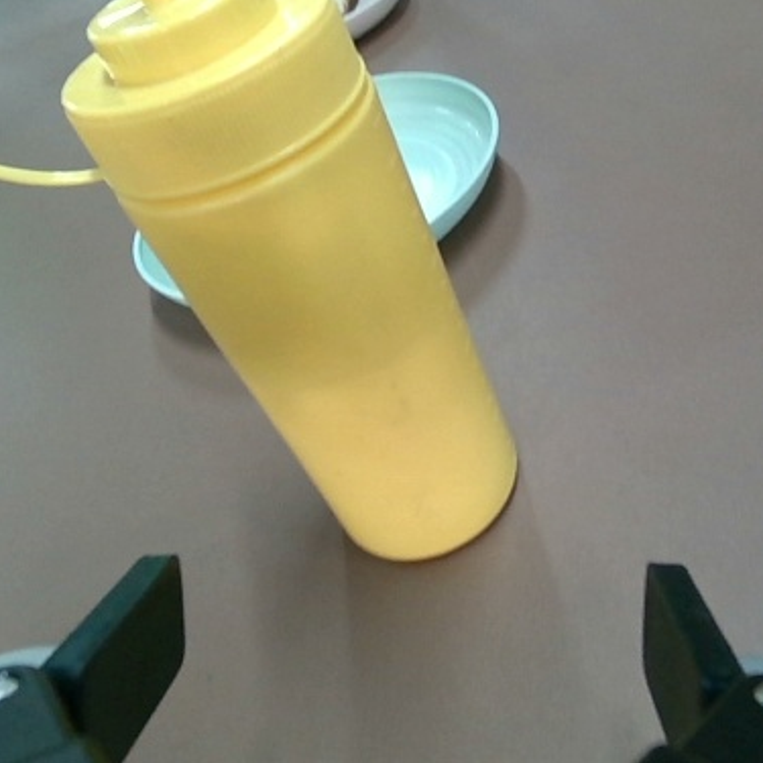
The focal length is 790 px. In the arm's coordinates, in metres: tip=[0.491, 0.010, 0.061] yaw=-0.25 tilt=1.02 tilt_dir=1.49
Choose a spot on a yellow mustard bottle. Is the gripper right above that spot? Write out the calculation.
Yellow mustard bottle: at (220, 102)
Where the gripper would land: (506, 715)
Gap right in the image ≈ -0.010 m
Gap up in the image ≈ 0.046 m
Image right, in the arm's axes = (cos(yaw), sin(yaw)) = (cos(-0.25), sin(-0.25)) = (0.969, -0.247)
Image up, in the arm's axes = (-sin(yaw), cos(yaw)) = (0.247, 0.969)
Move = gap right × image right + gap up × image up = -0.010 × (0.969, -0.247) + 0.046 × (0.247, 0.969) = (0.002, 0.047) m
Target = tip + move = (0.491, 0.010) + (0.002, 0.047) = (0.493, 0.057) m
Distance to move = √(0.002² + 0.047²) = 0.047 m
Lined up (within 0.02 m)? 0.047 ≥ 0.02, so no
